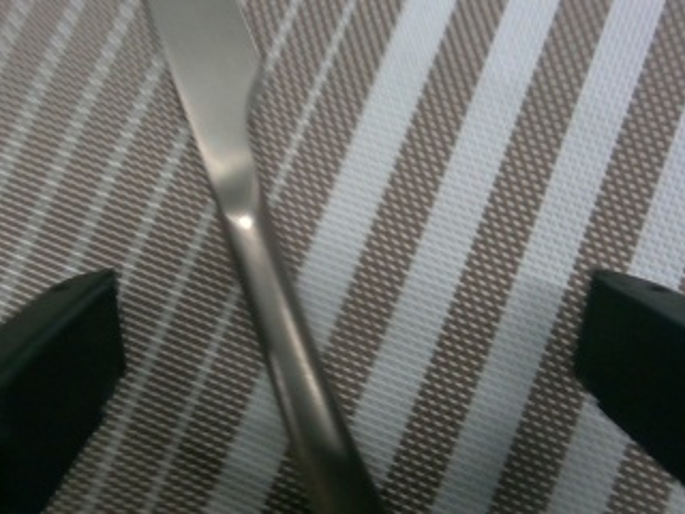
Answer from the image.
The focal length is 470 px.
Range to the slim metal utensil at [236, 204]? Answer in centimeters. 10.1
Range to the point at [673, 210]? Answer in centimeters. 11.0
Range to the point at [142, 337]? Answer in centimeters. 10.2
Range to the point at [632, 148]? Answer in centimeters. 11.0
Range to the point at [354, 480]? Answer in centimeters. 9.8
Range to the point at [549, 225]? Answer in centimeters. 10.8
